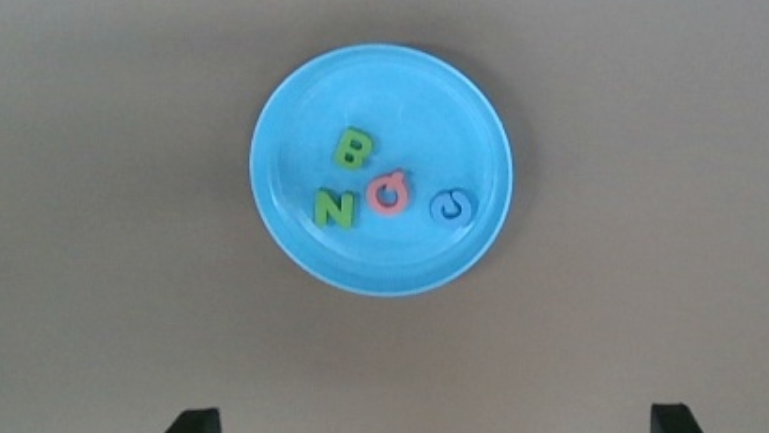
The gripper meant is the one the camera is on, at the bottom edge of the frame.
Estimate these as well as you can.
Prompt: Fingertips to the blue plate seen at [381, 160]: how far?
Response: The fingertips are 16.1 inches from the blue plate.

